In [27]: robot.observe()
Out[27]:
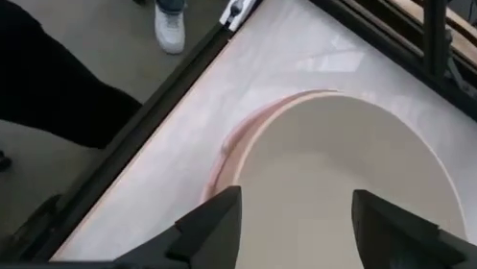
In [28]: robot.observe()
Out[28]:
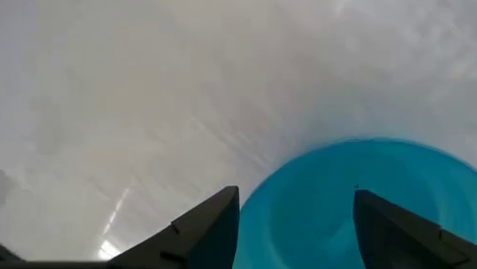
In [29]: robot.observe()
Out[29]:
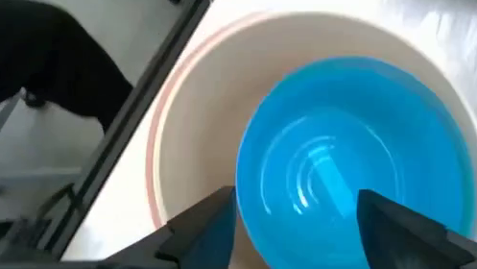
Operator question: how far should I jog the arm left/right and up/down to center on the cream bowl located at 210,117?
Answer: 4.3 cm left and 0.9 cm up in the end effector's frame.
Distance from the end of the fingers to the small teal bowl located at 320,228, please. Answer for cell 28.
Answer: 4.9 cm away.
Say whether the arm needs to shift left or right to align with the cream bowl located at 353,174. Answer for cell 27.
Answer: Going by the photo, right.
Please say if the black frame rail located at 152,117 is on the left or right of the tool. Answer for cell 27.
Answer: Left, I think.
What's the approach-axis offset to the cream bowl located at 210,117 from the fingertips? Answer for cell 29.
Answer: That'd be 7.8 cm.
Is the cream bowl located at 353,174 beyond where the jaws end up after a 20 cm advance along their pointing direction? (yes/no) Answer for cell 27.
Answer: no
